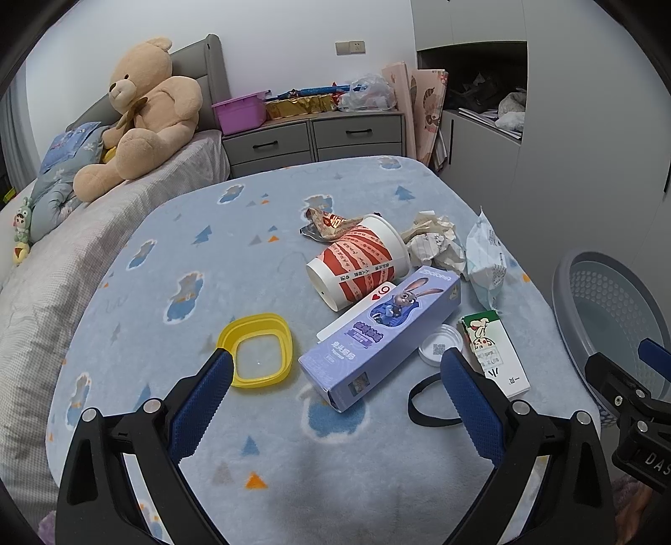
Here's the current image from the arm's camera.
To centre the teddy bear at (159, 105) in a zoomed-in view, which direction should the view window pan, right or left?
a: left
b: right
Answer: a
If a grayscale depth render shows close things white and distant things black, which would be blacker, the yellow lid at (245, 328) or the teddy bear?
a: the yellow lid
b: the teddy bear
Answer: b
